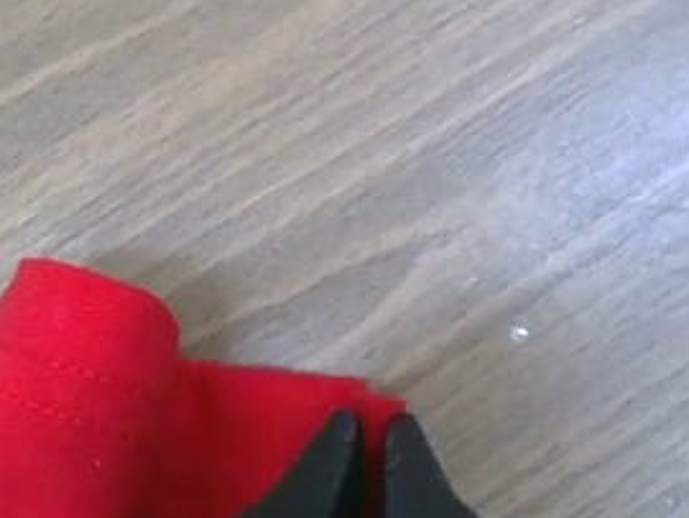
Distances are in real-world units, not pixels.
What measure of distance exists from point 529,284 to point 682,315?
2.4 centimetres

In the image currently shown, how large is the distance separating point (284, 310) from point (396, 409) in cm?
2.3

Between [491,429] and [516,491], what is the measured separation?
0.40 inches

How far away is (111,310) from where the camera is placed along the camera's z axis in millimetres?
143

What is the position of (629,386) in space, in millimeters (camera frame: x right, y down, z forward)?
(44, 20, 150)

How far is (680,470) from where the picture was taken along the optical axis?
14.8 centimetres

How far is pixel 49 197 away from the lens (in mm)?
161

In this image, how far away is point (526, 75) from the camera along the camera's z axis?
155 mm

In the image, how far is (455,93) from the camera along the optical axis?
0.511ft

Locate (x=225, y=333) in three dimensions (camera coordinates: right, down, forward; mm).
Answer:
(-18, 12, 157)

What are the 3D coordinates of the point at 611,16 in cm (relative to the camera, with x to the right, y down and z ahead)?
(4.1, -3.7, 15.4)

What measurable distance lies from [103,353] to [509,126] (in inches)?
2.73

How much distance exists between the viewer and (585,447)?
0.150 metres

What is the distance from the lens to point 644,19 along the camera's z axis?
6.04 inches

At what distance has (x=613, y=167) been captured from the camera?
15.2cm

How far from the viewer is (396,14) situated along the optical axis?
0.157 metres

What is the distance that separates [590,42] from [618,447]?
6.3 cm
